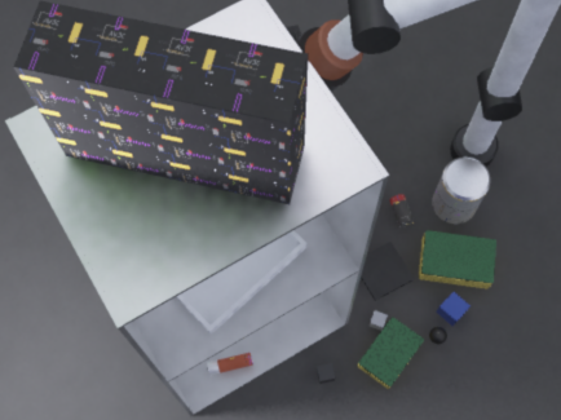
1. Tell me how far into the scene the battery at [229, 363] sits, measured from the camera.
1: 39 cm
2: 70 cm
3: 127 cm
3
2. Between the spot at pixel [282, 44] and the box at [168, 100], what's the distance?
1: 24 cm
2: 46 cm
1
3. How much extra distance from the camera does the sponge at [391, 353] have compared with the box at [168, 100]?
1: 64 cm
2: 123 cm
1
4. Which object, the spot at pixel [207, 256] or the spot at pixel [316, 332], has more distance to the camera?
1: the spot at pixel [316, 332]
2: the spot at pixel [207, 256]
1
5. Would the spot at pixel [445, 101] be farther from the viewpoint than the spot at pixel [135, 193]?
1: Yes
2: No
1
